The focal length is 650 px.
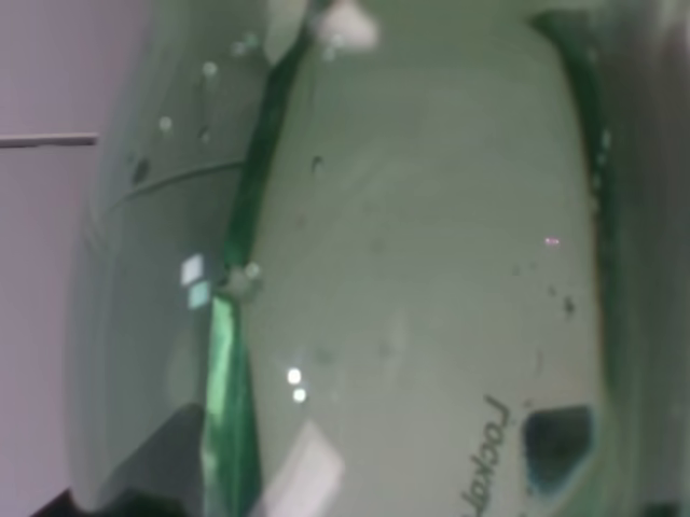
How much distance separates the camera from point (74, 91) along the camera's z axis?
0.40 m

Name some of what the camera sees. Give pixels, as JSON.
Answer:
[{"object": "bottle", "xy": [431, 269]}]

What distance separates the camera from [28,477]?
0.38m

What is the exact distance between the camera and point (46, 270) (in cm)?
39.1

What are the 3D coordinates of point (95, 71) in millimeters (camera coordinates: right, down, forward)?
(-150, -111, 400)

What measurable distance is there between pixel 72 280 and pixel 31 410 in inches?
3.07

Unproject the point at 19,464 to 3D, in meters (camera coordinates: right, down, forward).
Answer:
(-0.184, 0.120, 0.377)

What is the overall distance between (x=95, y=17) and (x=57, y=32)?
2.4 centimetres

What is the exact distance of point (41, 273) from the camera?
15.34 inches

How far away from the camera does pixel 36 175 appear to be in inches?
15.41

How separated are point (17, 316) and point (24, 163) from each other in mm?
90

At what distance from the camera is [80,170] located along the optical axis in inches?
15.80

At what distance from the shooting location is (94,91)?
15.74 inches

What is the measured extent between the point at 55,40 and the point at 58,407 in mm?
217

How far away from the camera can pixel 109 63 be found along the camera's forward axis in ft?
1.32
